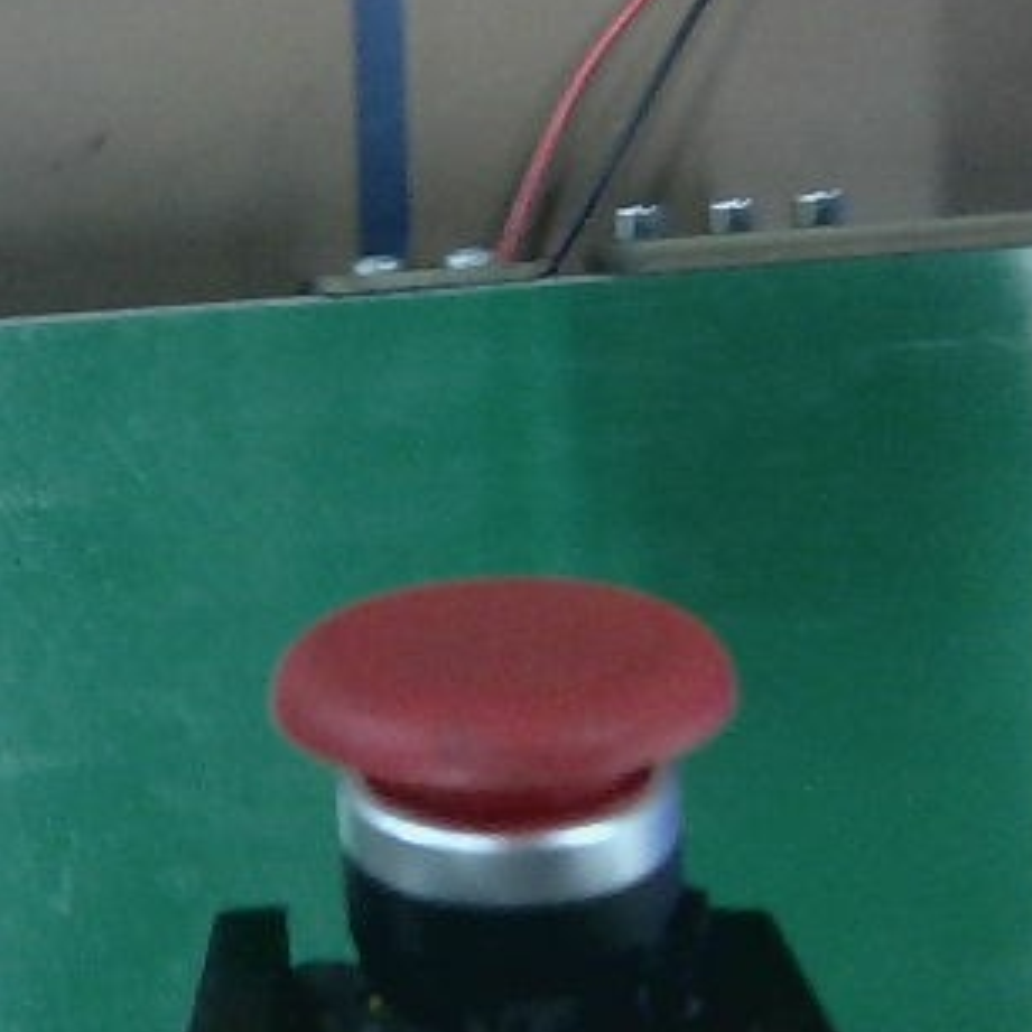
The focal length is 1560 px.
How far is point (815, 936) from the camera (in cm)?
25.7
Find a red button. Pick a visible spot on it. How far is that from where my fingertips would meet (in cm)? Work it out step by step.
Where the fingertips would meet: at (491, 1003), depth ≈ 16.0 cm
Red button: at (499, 707), depth ≈ 13.3 cm
Forward = object depth - fingertip depth = 13.3 - 16.0 = -2.7 cm
Right of the fingertips ≈ -0.1 cm
Down from the fingertips ≈ -3.5 cm
Distance = √(forward² + right² + down²) = √((-2.7)² + (-0.1)² + (-3.5)²) = 4.4 cm
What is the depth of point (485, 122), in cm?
30.6
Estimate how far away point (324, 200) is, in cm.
30.7
